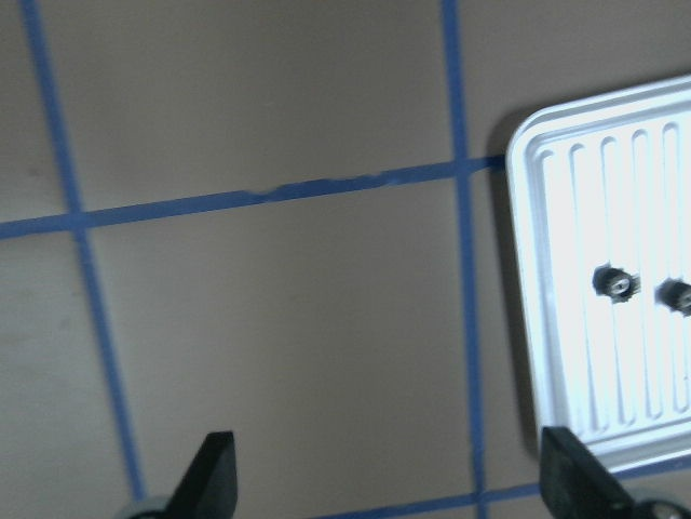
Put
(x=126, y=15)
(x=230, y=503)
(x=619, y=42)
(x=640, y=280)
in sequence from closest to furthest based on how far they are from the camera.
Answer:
(x=230, y=503)
(x=126, y=15)
(x=619, y=42)
(x=640, y=280)

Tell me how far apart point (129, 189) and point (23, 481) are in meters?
0.213

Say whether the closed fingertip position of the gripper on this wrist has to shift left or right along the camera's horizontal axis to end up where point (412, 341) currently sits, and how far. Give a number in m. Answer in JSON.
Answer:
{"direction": "right", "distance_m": 0.032}

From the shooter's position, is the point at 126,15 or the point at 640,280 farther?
the point at 640,280

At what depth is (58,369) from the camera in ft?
1.055

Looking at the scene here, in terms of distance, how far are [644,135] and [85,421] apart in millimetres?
402

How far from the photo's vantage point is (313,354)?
0.332m

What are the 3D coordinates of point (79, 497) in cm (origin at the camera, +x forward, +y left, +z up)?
(34.1, 18.3, -16.3)

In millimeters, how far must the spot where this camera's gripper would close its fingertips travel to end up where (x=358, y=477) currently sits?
214

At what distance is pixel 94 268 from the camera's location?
31.0 cm

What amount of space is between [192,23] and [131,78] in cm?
4.8

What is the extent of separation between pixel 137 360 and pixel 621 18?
36.7 cm

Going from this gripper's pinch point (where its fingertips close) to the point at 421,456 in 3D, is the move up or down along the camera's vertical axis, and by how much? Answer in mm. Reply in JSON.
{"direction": "down", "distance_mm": 81}

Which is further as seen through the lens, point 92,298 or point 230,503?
point 92,298

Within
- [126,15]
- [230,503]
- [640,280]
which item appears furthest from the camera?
[640,280]

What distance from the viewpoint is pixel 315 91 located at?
0.298 meters

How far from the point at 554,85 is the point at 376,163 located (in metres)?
0.118

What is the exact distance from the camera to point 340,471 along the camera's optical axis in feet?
1.150

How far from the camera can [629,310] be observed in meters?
0.337

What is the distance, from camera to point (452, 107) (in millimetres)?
305

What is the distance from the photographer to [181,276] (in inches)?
12.40

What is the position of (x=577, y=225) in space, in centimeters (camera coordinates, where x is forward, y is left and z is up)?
(32.2, -14.7, 2.2)

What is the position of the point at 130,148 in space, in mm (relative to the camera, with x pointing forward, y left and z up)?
(297, 129, 66)

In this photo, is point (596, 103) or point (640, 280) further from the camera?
point (640, 280)

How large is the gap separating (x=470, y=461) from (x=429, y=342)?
0.096m

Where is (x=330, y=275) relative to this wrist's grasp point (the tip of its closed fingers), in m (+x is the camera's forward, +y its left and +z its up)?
(0.161, 0.023, 0.048)

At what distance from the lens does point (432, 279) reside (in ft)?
1.071
